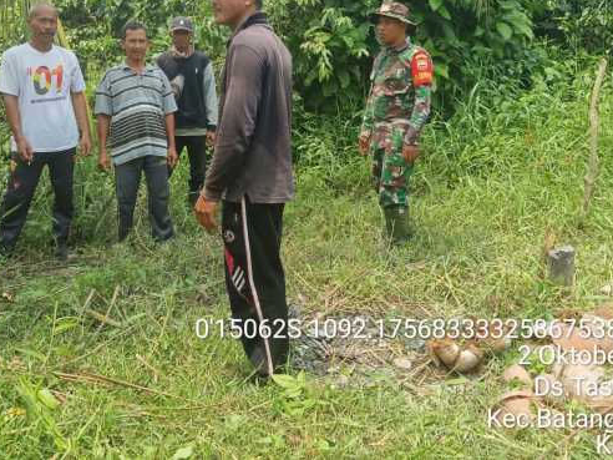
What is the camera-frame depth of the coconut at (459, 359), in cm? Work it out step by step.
Edge pixels: (429, 350), (484, 358)
Physical size across the line of sight ≈ 25.2 cm
Apparent size = sqrt((484 - 429)^2 + (358 - 350)^2) = 56 px
Focal length ≈ 650 px
Distance = focal length * physical size / apparent size = 650 * 25.2 / 56 = 292.5 cm
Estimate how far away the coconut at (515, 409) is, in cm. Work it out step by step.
Edge pixels: (496, 407), (536, 407)
Physical size across the line of sight ≈ 15.8 cm
Apparent size = 536 - 496 = 40 px
Distance = focal length * physical size / apparent size = 650 * 15.8 / 40 = 256.8 cm
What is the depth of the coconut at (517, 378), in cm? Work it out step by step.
Edge pixels: (502, 373), (532, 382)
Physical size across the line of sight ≈ 13.6 cm
Apparent size = sqrt((532 - 502)^2 + (382 - 373)^2) = 31 px
Distance = focal length * physical size / apparent size = 650 * 13.6 / 31 = 285.2 cm
